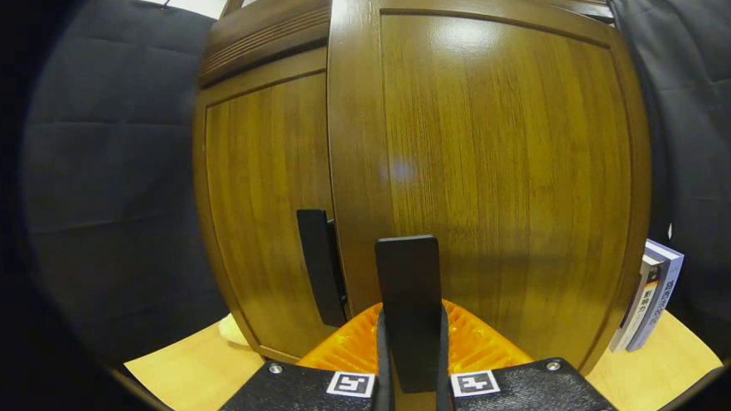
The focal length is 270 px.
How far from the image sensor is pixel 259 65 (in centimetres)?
28.0

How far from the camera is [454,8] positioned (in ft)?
0.507

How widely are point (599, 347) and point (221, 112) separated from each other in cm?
61.9

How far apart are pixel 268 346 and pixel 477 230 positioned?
0.439 metres

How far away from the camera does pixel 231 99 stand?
301mm

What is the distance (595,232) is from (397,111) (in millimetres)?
225

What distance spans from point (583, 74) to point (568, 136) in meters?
0.076

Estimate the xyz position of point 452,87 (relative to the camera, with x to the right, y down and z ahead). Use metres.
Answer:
(0.064, -0.102, 0.176)

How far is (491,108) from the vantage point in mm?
178

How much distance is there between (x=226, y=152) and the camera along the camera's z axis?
1.025 ft

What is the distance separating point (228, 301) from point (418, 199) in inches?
15.29

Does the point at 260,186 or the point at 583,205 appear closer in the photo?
the point at 583,205

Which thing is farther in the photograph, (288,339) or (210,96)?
(288,339)

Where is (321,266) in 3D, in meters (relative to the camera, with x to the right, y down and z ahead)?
(-0.043, 0.065, 0.245)

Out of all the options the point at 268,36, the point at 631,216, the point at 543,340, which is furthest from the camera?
the point at 268,36

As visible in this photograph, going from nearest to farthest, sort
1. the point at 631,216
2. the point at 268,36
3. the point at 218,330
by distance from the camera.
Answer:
the point at 631,216 → the point at 268,36 → the point at 218,330

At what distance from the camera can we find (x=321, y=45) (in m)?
0.245

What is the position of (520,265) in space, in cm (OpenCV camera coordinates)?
(13.5, 6.5, 20.2)

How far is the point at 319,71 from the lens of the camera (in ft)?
0.822

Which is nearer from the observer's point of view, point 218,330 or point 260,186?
point 260,186

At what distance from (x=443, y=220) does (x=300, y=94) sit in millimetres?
209

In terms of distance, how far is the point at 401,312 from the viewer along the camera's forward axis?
0.453ft

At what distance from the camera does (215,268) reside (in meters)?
0.366
